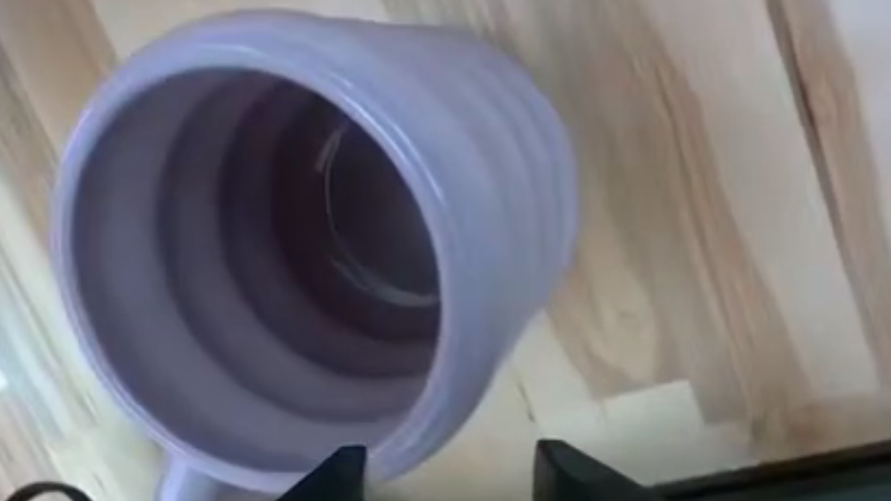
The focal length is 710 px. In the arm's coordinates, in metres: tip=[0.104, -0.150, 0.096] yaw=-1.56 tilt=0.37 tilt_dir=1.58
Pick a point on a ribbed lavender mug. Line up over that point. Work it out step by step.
Ribbed lavender mug: pixel (319, 184)
Where the gripper would land: (552, 298)
Gap right in the image: about -0.068 m
Gap up in the image: about 0.032 m
Image right, in the arm's axes = (cos(yaw), sin(yaw)) = (cos(-1.56), sin(-1.56)) = (0.011, -1.000)
Image up, in the arm's axes = (-sin(yaw), cos(yaw)) = (1.000, 0.011)
Move = gap right * image right + gap up * image up = -0.068 * (0.011, -1.000) + 0.032 * (1.000, 0.011) = (0.031, 0.068) m
New position = tip + move = (0.104, -0.150) + (0.031, 0.068) = (0.135, -0.082) m
Length of the move = sqrt(0.031^2 + 0.068^2) = 0.075 m
Lined up before moving (within 0.02 m)? 0.075 >= 0.02, so no
